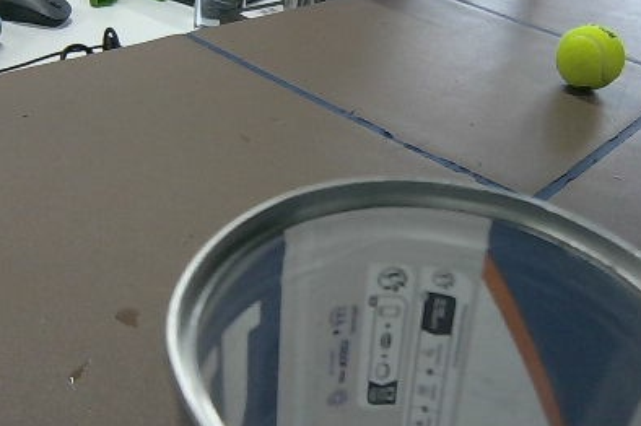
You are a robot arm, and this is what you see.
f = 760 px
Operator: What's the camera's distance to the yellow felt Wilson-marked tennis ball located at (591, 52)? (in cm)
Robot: 74.3 centimetres
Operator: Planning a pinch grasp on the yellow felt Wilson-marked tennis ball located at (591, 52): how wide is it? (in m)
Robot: 0.065 metres
